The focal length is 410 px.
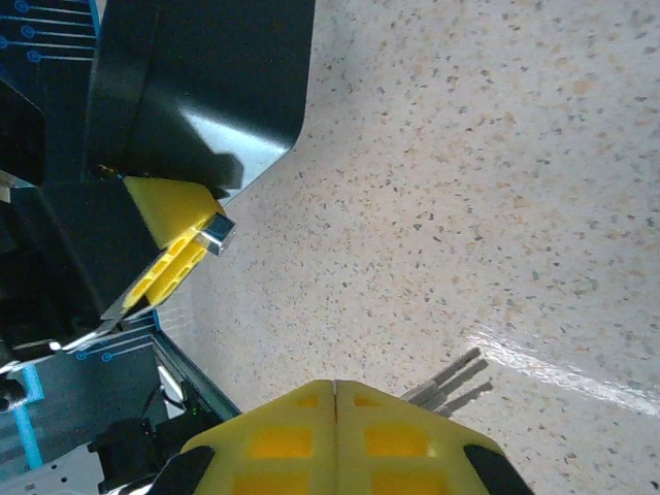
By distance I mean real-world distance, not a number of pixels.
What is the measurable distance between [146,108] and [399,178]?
0.360 ft

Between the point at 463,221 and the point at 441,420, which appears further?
the point at 463,221

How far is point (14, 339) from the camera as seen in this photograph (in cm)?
14.8

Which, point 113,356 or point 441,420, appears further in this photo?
point 113,356

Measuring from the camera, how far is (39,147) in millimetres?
214

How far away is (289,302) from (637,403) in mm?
219

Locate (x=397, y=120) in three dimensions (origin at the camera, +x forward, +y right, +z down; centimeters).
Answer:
(18.3, 3.0, -6.0)

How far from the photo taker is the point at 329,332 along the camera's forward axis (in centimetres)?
26.6

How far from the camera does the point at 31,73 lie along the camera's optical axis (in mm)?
655

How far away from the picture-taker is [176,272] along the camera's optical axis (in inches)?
8.32

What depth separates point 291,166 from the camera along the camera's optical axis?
0.262 m

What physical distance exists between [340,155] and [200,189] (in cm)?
7.7

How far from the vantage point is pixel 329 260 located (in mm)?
249

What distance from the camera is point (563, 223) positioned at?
0.440 ft

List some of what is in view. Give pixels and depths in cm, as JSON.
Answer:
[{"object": "padlock", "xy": [215, 233], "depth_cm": 19.7}]

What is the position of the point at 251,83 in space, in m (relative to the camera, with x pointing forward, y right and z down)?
(0.153, -0.031, -0.064)

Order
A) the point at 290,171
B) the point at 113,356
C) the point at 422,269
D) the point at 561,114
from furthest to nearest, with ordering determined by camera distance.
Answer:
the point at 113,356, the point at 290,171, the point at 422,269, the point at 561,114

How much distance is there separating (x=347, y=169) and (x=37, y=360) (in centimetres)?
16.7
